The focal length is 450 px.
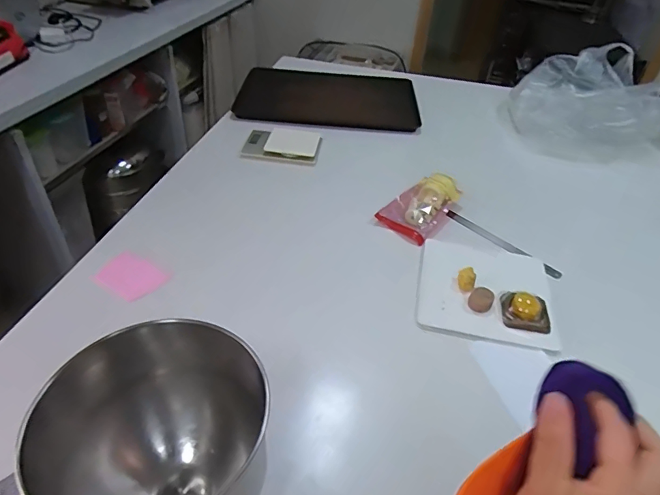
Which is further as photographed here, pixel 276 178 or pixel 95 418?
pixel 276 178

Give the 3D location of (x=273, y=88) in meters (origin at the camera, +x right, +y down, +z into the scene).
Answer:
(-0.190, -0.529, 1.512)

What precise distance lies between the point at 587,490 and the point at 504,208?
51.69 inches

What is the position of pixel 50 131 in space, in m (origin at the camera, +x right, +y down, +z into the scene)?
(-0.934, -0.388, 1.513)

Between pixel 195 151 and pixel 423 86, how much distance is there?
941mm

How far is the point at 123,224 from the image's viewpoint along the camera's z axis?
3.371 ft

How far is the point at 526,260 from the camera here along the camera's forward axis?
3.165ft

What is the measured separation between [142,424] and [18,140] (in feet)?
3.96

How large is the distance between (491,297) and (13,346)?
2.720ft

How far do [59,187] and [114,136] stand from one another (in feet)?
1.19

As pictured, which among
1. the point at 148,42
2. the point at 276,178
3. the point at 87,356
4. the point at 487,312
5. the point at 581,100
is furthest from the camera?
the point at 148,42

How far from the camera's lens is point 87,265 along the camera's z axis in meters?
0.91

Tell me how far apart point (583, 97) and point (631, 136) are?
0.20 m

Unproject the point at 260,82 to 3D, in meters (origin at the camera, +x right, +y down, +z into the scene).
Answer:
(-0.229, -0.541, 1.484)

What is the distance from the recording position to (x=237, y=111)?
1.47 metres

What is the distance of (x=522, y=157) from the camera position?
1.46m

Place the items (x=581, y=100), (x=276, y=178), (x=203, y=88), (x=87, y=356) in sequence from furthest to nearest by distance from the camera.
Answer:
(x=203, y=88) → (x=581, y=100) → (x=276, y=178) → (x=87, y=356)

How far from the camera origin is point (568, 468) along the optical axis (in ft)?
0.86

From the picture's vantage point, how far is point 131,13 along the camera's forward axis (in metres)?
2.01

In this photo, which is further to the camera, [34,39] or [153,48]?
[153,48]

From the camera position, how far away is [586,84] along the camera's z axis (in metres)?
1.55

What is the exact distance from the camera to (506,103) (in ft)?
5.37
